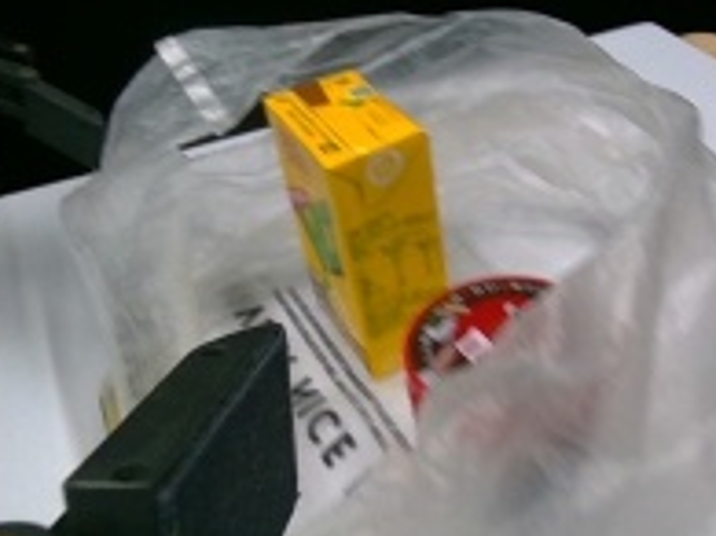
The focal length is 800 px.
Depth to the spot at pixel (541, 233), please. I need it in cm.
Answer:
Approximately 40.2 cm.
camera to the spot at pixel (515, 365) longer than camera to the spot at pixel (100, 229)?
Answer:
No
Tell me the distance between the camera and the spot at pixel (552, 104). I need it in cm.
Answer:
Roughly 34.8 cm from the viewpoint.
